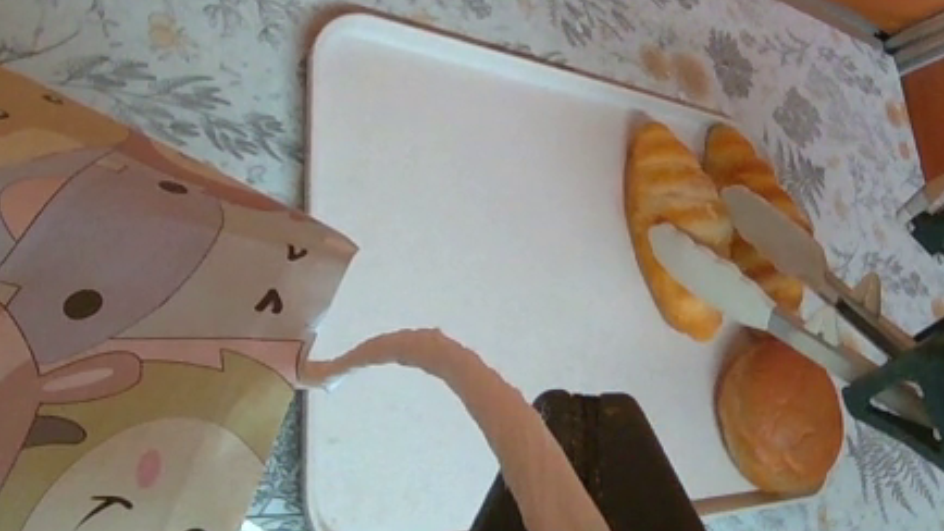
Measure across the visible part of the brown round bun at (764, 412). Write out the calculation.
True size ≈ 9.2 cm
Edge pixels: (720, 385), (838, 456)
Apparent size = √((838 − 720)² + (456 − 385)²) = 138 px
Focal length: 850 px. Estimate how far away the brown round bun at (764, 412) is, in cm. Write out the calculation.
Depth = focal length × true size ÷ apparent size = 850 × 9.2 ÷ 138 = 56.7 cm
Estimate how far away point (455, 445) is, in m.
0.41
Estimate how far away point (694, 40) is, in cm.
67.2
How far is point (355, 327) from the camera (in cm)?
39.9
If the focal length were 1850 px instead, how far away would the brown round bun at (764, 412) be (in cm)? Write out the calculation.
Depth = focal length × true size ÷ apparent size = 1850 × 9.2 ÷ 138 = 123.3 cm
